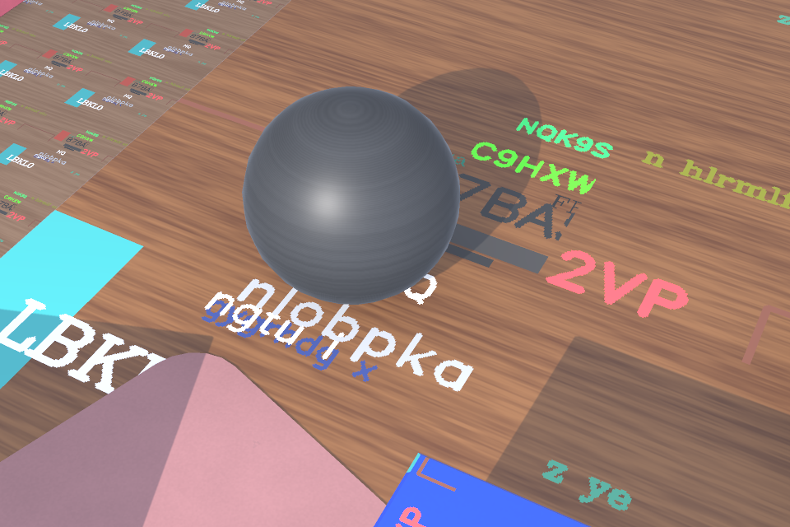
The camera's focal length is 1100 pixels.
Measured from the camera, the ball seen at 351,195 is twenty-six centimetres away.
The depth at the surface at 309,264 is twenty-seven centimetres.
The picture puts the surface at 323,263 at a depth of twenty-seven centimetres.
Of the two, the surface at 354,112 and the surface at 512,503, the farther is the surface at 354,112.
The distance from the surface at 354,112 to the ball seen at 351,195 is two centimetres.
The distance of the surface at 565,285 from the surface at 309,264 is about eight centimetres.
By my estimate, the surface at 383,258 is twenty-seven centimetres from the camera.
